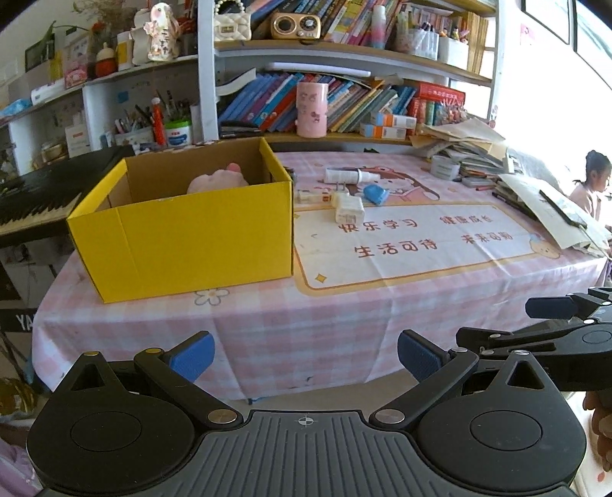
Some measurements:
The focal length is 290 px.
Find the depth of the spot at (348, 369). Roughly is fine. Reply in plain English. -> The spot at (348, 369) is at a depth of 0.38 meters.
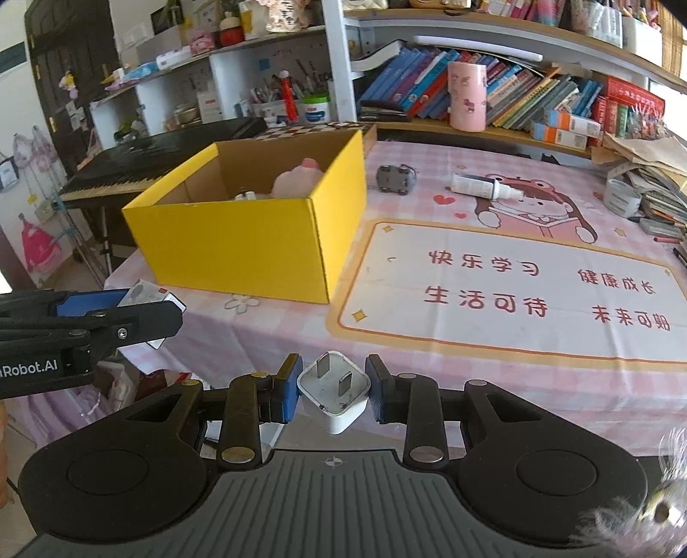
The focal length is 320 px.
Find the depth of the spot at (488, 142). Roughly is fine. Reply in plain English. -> The spot at (488, 142) is at a depth of 0.65 meters.
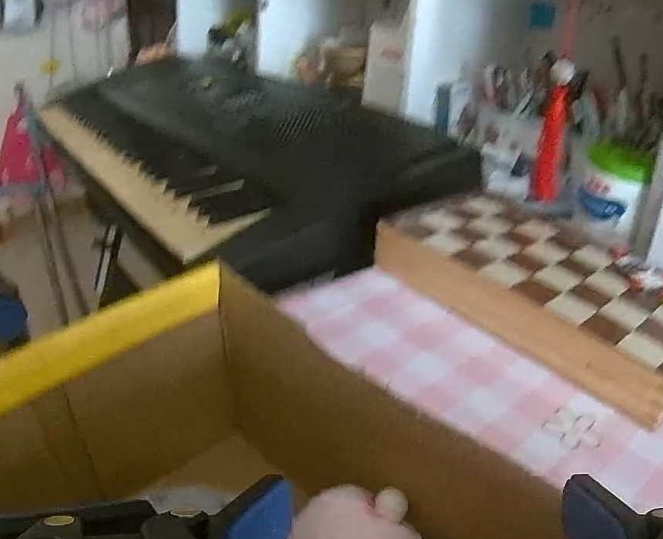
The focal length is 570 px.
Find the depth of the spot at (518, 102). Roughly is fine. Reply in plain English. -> The spot at (518, 102) is at a depth of 0.70 meters.
